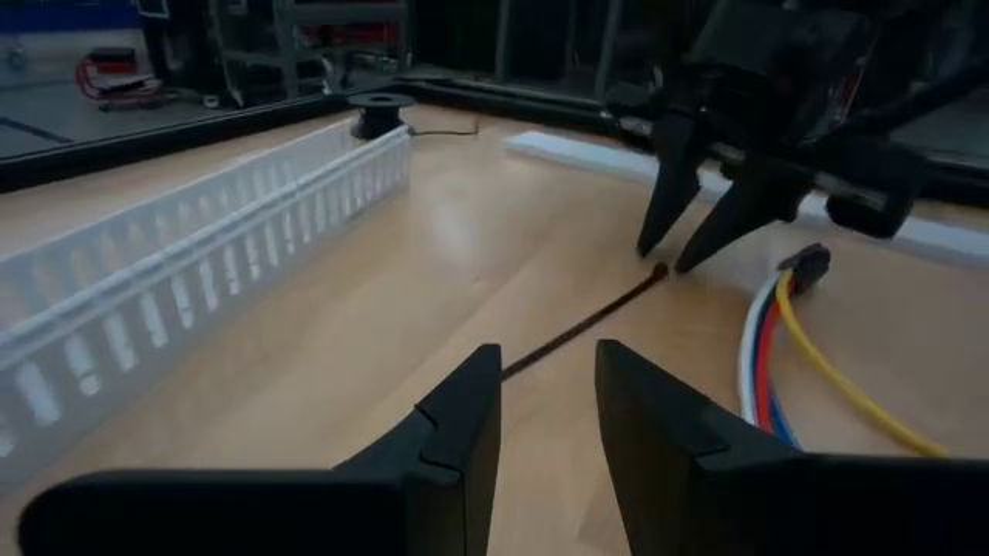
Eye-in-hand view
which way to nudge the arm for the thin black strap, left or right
Right.
